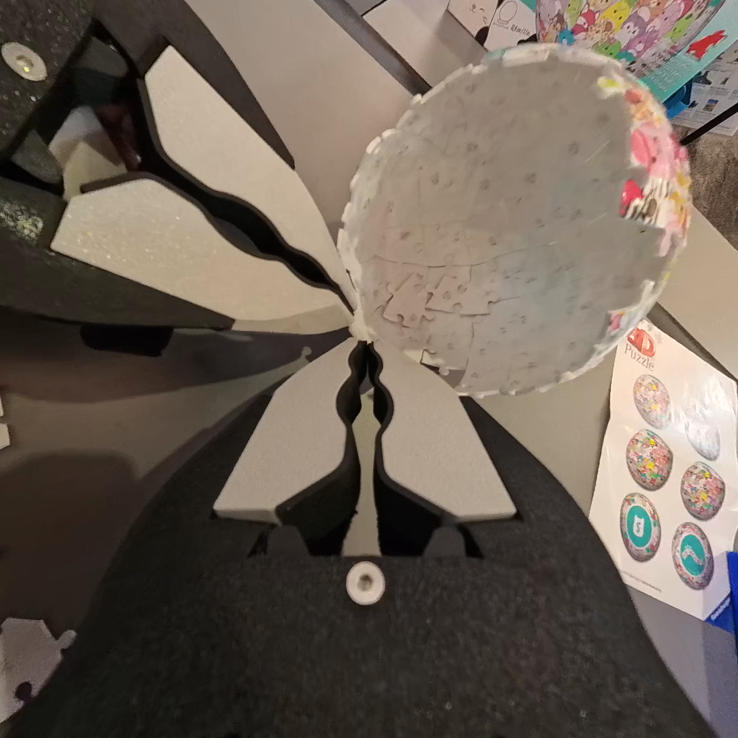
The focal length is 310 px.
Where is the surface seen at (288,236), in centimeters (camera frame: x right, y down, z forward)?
(-2.7, -4.4, 10.4)

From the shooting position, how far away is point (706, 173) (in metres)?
1.72

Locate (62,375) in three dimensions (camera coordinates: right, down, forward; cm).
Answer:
(-13.9, 0.3, 14.0)

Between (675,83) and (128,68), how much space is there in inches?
14.27

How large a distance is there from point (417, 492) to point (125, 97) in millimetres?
124

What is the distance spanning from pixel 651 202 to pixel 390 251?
95 mm

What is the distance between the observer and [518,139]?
11.1cm

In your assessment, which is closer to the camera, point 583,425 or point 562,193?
point 562,193

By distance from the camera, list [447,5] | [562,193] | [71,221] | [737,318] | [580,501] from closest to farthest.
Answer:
[71,221] → [562,193] → [580,501] → [447,5] → [737,318]

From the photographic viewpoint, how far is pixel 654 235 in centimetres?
8.8

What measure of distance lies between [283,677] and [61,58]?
119 mm

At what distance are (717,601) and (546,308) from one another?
0.978ft

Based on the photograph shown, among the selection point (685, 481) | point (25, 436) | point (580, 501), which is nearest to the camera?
point (25, 436)

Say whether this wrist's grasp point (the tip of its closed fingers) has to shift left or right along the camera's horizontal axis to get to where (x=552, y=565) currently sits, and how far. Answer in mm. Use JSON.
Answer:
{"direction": "right", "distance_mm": 33}

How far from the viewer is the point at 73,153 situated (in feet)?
0.27

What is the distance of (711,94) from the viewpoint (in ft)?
4.43

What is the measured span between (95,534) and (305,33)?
0.33 meters

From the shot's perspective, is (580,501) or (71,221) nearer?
(71,221)

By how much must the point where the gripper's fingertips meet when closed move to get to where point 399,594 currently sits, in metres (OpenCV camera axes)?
(0.005, 0.045, -0.095)

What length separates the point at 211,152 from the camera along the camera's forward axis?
8.7cm

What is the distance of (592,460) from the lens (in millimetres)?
224

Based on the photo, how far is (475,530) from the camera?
61mm

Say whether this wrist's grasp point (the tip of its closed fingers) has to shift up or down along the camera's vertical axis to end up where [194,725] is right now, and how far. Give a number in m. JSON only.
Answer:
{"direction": "down", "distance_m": 0.052}

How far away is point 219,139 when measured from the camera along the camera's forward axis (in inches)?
3.46

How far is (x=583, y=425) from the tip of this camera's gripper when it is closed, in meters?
0.19

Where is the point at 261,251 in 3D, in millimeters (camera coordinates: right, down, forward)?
(-39, -43, 112)

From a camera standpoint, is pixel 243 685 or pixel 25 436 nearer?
pixel 243 685
